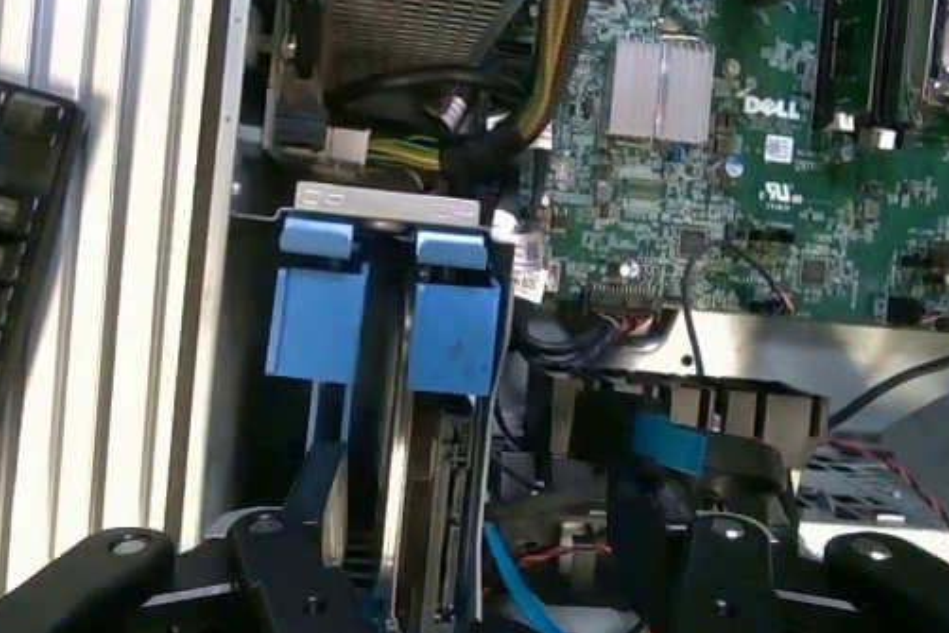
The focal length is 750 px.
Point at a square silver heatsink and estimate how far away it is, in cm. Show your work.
Location: (660, 84)
Opposite edges: (609, 86), (712, 94)
Size in the image = √((712 - 609)² + (94 - 86)²) = 103 px
Physical size ≈ 4.6 cm
Distance = focal length · physical size / size in the image = 750 · 4.6 / 103 = 33.5 cm
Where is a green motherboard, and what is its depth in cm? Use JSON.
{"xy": [908, 235], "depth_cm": 33.9}
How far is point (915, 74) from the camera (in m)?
0.34
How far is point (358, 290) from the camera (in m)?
0.18
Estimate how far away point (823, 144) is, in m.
0.33
